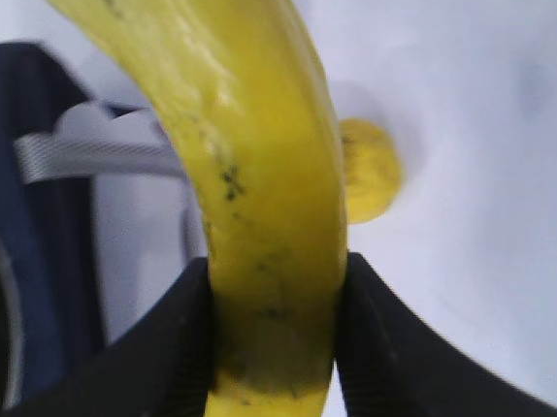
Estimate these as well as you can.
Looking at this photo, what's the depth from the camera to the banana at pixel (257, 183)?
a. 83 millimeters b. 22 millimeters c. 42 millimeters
a.

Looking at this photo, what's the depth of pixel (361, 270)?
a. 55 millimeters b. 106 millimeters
b.

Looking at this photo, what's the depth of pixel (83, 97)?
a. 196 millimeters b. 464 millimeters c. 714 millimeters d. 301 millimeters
d.

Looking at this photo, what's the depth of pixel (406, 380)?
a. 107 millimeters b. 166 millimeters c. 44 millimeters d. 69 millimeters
d.

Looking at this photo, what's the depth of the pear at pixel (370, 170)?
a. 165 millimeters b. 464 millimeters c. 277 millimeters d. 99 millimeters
c.

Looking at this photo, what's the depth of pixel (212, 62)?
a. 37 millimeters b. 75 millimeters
b.

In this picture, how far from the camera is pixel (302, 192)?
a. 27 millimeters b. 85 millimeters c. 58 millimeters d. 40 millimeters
b.

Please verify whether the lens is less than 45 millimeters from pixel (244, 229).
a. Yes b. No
b.

